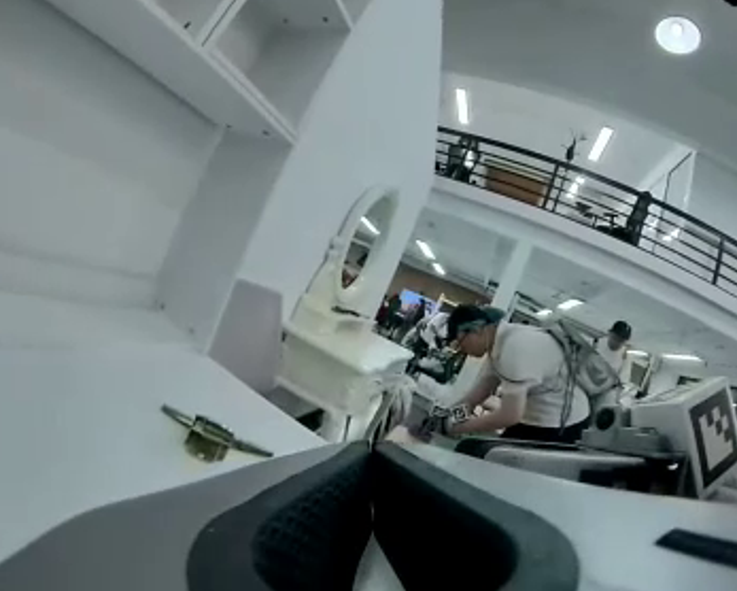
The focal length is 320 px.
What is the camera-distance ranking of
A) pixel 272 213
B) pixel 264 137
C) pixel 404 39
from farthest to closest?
pixel 404 39 > pixel 272 213 > pixel 264 137

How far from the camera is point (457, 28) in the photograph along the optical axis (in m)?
3.692

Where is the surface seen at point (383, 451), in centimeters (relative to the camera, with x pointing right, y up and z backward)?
(0.5, -5.2, -9.9)

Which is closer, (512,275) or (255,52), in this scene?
(255,52)

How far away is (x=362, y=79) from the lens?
1170 mm

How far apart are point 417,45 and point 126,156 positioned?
5.122 feet

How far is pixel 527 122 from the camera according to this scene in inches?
174.87

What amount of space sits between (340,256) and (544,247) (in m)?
3.456

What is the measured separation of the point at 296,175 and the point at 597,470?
1152 mm

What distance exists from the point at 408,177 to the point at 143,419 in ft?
6.716

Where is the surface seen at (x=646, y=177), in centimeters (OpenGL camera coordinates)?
(454.6, 191.0, -404.7)

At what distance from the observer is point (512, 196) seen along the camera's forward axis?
4227 mm

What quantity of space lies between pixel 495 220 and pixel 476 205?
34.2cm

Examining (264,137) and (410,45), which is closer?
(264,137)

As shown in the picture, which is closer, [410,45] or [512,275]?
[410,45]

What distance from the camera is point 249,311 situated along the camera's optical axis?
43.47 inches

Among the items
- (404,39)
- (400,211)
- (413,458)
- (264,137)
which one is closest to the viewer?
(413,458)

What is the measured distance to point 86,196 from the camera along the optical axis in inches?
20.15

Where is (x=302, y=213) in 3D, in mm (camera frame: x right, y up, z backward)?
(-262, 326, -1233)

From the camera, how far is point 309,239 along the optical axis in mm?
1346

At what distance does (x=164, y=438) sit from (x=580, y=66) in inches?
212.82

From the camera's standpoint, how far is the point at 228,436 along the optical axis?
397 mm

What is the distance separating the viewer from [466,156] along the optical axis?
4490mm
